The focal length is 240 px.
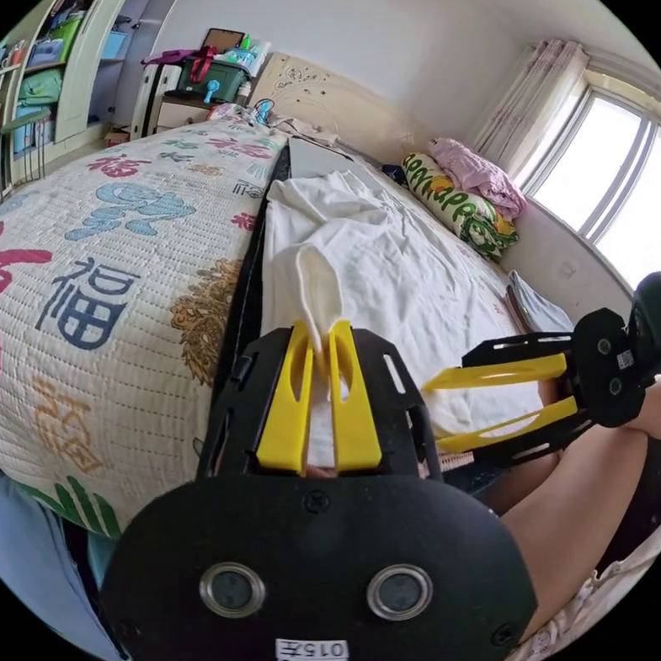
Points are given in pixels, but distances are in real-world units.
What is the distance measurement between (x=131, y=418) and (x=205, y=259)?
208 mm

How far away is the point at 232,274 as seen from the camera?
0.914 ft

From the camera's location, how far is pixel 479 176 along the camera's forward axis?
1291 millimetres

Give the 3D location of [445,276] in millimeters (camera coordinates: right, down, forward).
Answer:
(283, -130, 535)

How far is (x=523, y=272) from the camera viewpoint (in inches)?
58.70

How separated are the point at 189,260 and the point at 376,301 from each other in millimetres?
258

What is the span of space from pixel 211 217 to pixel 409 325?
35.7 centimetres

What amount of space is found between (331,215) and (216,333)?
344 millimetres

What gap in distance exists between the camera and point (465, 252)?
1.144 m

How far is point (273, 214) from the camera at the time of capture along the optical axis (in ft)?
1.199

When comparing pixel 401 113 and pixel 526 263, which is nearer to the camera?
pixel 526 263

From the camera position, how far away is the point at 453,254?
2.168ft

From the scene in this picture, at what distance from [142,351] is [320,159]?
1.195 meters

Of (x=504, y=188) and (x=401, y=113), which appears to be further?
(x=401, y=113)

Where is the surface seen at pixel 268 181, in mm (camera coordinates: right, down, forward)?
(-158, -378, 518)

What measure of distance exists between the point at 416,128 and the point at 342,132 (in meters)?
0.864

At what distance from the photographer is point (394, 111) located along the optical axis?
5.905 ft

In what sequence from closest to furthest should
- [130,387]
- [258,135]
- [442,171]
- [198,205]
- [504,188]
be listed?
[130,387] → [198,205] → [258,135] → [504,188] → [442,171]

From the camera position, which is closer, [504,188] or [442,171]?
[504,188]

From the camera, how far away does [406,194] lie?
64.55 inches

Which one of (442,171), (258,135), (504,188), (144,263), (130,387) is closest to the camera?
(130,387)

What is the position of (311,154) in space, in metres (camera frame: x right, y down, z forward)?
(-0.092, -0.904, 1.014)

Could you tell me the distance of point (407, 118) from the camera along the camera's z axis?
73.00 inches
